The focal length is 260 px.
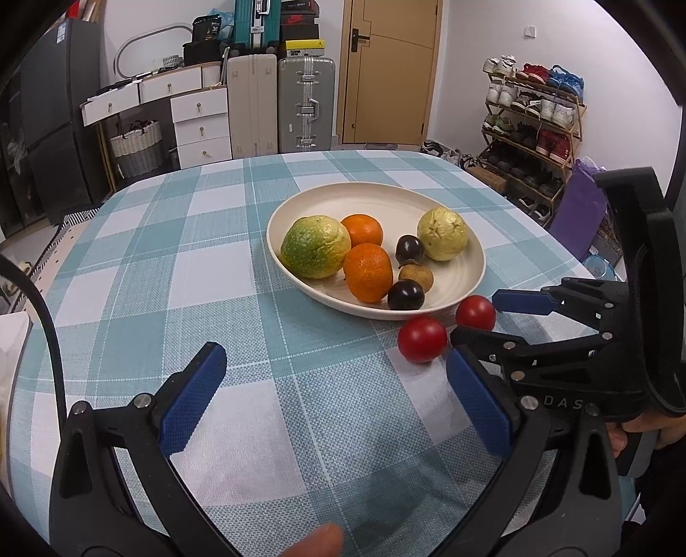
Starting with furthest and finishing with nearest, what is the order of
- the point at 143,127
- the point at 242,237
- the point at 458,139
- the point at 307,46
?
the point at 458,139
the point at 307,46
the point at 143,127
the point at 242,237

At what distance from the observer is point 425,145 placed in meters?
2.38

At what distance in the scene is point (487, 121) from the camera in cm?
152.7

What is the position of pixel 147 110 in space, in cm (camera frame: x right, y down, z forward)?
(-143.0, -120.5, 133.6)

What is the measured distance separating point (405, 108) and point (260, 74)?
169.5 centimetres

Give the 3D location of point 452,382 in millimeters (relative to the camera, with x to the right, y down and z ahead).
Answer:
(51, 49, 99)

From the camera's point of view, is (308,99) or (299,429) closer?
(299,429)

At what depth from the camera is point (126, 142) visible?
114.6cm

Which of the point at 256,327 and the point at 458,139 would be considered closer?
the point at 256,327

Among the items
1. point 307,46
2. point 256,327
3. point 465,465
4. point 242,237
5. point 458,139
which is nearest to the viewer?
point 465,465

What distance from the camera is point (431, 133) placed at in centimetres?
263.6

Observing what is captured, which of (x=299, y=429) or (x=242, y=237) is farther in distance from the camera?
(x=242, y=237)

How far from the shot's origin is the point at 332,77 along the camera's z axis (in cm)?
139.5

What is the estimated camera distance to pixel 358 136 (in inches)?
94.17

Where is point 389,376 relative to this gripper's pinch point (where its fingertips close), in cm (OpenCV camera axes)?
(3.4, 3.2, 2.2)

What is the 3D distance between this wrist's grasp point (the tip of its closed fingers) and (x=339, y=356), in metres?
0.04

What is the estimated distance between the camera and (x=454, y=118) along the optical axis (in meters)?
2.23

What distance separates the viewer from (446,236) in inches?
8.08

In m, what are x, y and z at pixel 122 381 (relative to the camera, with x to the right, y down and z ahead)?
(-0.149, 0.078, 0.126)

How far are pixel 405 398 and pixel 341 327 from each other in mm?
66

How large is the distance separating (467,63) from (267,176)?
9.044 ft

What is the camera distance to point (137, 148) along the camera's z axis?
1210 millimetres

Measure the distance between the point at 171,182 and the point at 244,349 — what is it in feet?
1.20

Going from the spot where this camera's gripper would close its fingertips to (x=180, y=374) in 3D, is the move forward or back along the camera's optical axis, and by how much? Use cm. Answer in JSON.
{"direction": "back", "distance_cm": 5.3}

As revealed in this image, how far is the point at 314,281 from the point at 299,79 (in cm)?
167.7

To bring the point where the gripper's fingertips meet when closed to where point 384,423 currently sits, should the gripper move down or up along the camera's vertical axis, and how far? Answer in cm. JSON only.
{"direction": "down", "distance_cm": 5.2}

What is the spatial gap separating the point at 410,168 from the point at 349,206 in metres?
0.23
